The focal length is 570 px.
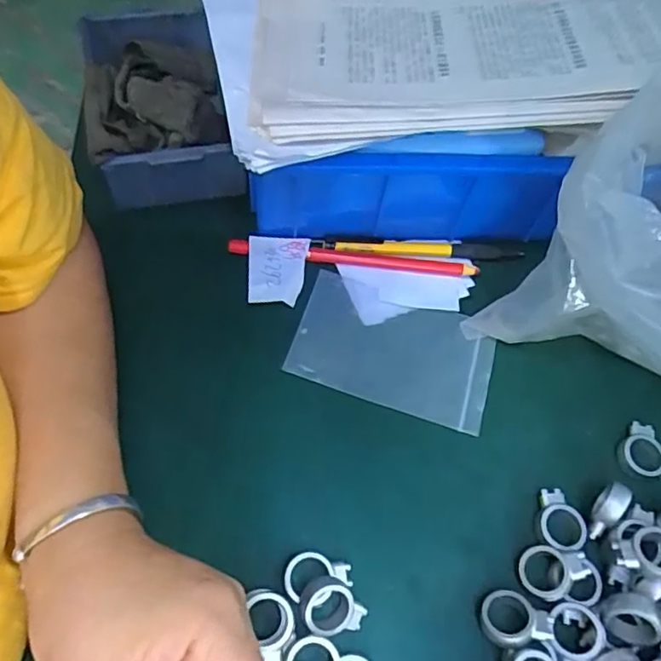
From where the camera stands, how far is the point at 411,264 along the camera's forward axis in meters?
0.392

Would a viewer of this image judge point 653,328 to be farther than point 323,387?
No

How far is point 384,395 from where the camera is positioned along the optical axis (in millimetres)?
348

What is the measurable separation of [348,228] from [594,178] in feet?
0.599

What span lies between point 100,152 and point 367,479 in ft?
0.832

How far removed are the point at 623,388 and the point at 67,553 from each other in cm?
31.9

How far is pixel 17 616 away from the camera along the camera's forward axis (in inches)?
10.24

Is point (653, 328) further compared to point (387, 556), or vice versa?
point (387, 556)

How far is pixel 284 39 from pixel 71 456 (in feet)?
0.930

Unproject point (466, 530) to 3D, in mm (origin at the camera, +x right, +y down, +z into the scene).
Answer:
(75, 111, 318)

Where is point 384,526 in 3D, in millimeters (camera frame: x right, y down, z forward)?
(30, 109, 320)

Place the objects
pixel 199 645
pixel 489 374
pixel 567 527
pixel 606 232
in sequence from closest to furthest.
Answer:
pixel 199 645 → pixel 606 232 → pixel 567 527 → pixel 489 374

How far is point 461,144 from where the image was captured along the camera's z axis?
1.085ft

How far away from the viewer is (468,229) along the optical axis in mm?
395

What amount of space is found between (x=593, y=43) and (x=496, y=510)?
0.877 feet

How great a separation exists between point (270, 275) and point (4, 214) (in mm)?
168

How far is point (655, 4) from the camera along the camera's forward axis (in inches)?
13.07

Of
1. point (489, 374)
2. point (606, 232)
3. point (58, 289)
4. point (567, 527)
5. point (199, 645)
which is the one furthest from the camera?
point (489, 374)

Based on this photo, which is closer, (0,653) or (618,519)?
(0,653)

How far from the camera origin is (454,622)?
0.295 meters

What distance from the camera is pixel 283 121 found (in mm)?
308

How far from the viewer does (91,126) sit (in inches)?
14.26

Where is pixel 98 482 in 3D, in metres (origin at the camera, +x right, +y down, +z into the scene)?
(-0.100, 0.066, 0.248)
